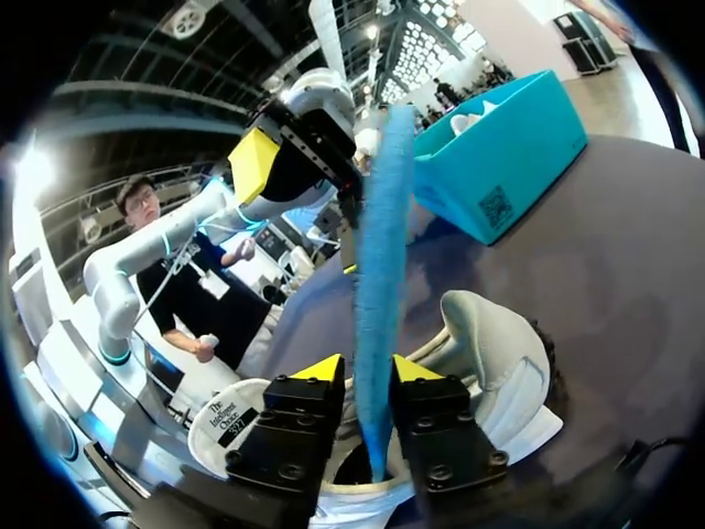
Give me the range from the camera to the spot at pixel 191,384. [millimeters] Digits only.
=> 1816
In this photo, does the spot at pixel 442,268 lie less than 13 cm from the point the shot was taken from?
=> no
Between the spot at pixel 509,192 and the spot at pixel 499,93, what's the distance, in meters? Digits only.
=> 0.285
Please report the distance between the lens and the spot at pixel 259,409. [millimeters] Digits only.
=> 116
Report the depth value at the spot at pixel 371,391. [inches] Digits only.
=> 3.1
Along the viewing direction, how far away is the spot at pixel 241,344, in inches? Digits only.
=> 32.5
